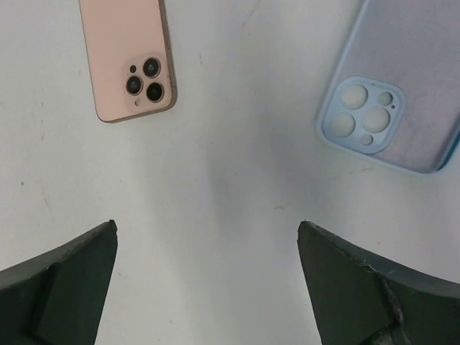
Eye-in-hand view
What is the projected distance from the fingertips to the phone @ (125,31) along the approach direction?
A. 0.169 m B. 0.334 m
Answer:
A.
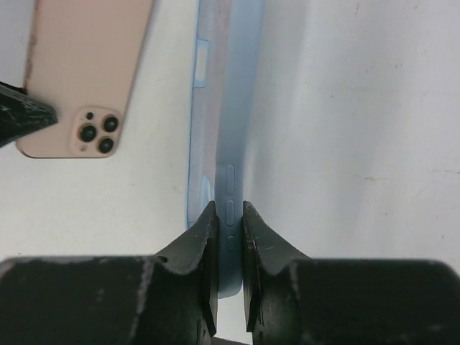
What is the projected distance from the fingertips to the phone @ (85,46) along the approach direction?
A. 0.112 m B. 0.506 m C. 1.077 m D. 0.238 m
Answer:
A.
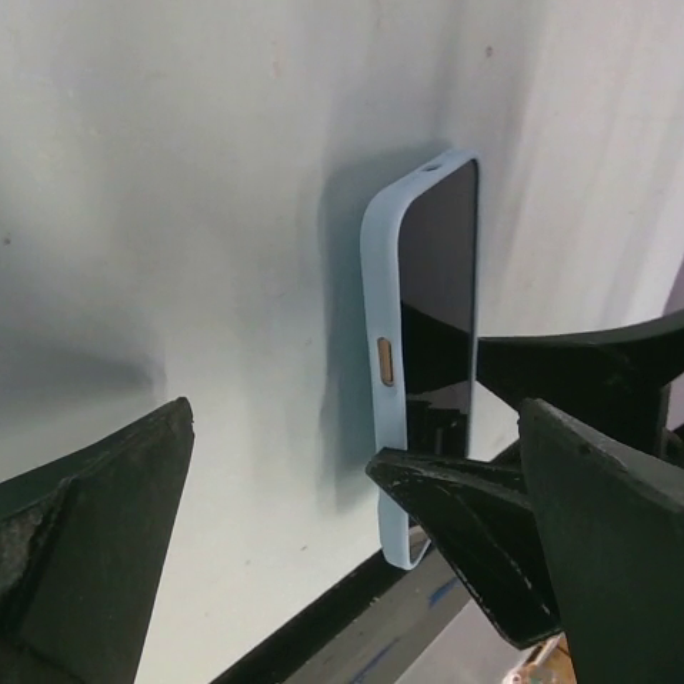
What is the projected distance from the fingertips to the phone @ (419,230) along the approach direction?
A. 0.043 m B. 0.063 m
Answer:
B.
